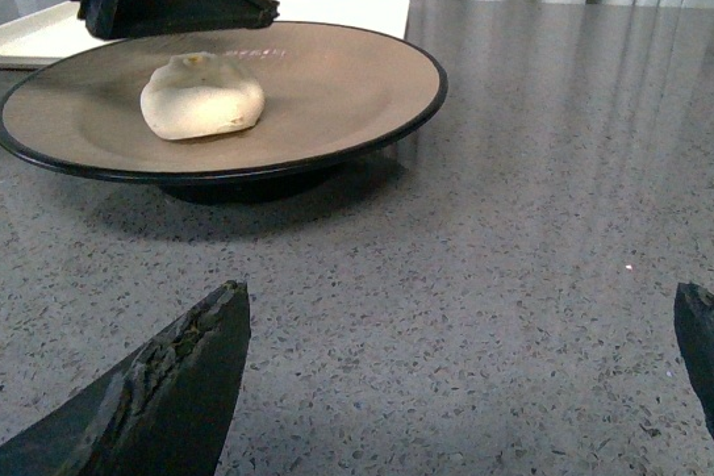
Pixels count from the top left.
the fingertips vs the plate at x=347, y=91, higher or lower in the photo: Lower.
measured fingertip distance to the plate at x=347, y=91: 0.244 meters.
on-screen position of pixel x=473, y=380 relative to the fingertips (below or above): Below.
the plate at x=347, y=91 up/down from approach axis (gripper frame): 0.046 meters down.
